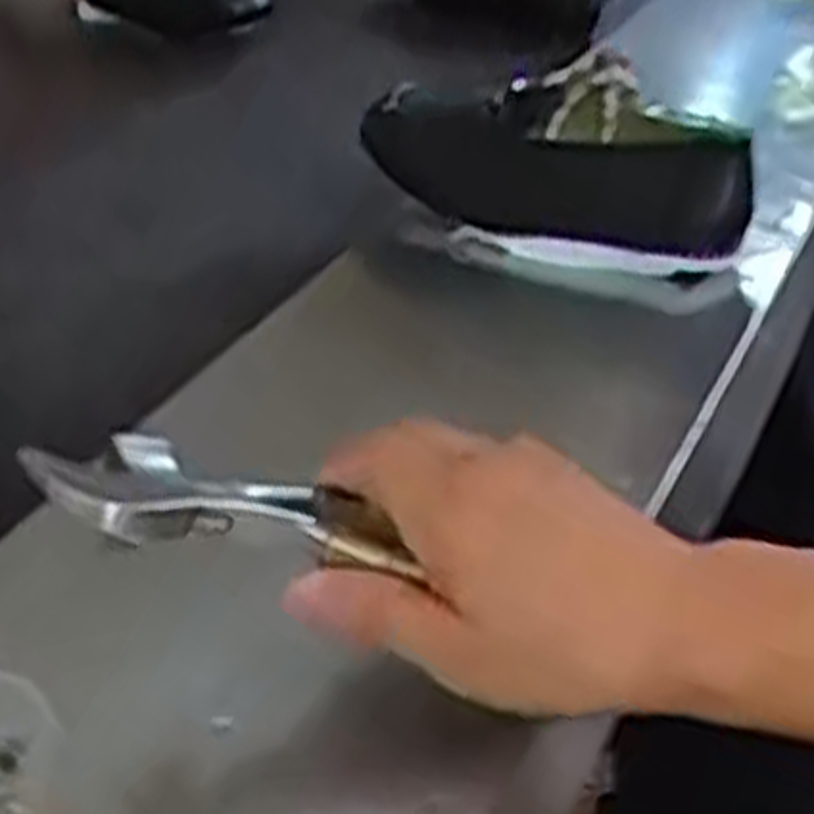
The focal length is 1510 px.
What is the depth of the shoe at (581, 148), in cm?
78.9
